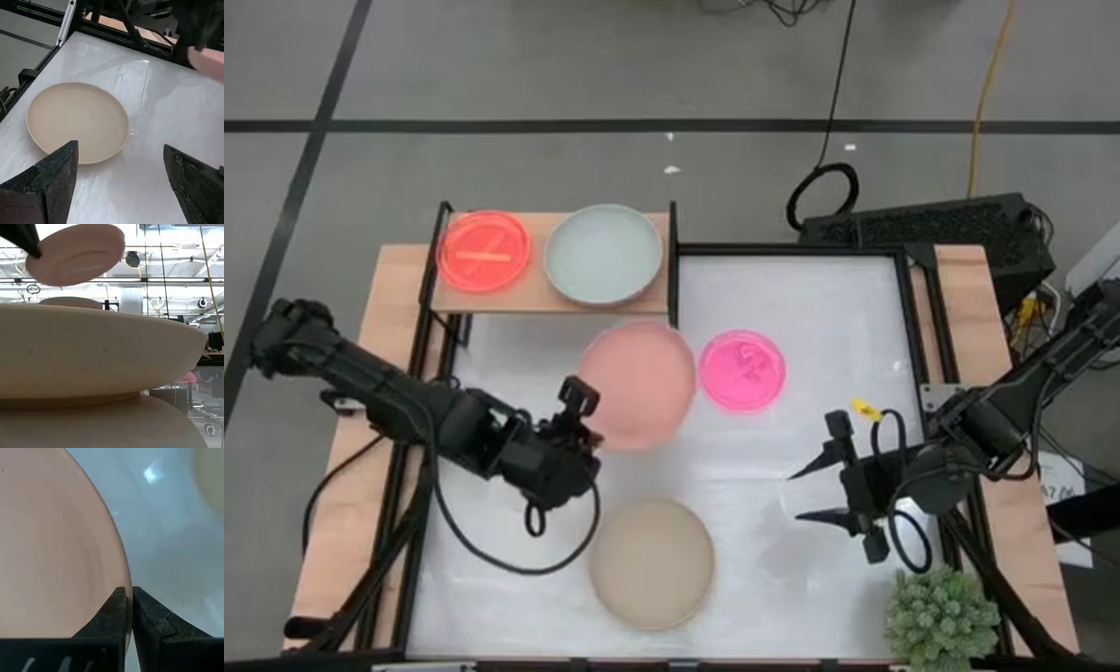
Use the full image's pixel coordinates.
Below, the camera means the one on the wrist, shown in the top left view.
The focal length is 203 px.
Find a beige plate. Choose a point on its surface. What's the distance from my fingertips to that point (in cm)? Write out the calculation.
Where the fingertips would meet: pixel (118, 147), depth ≈ 10.9 cm
Beige plate: pixel (78, 121), depth ≈ 40.5 cm
Forward = object depth − fingertip depth = 40.5 − 10.9 = 29.6 cm
Right of the fingertips ≈ -5.2 cm
Down from the fingertips ≈ -0.2 cm
Total distance = √(forward² + right² + down²) = √(29.6² + (-5.2)² + (-0.2)²) = 30.1 cm
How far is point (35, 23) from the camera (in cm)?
220.7
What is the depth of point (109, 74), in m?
0.54
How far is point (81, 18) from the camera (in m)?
0.64
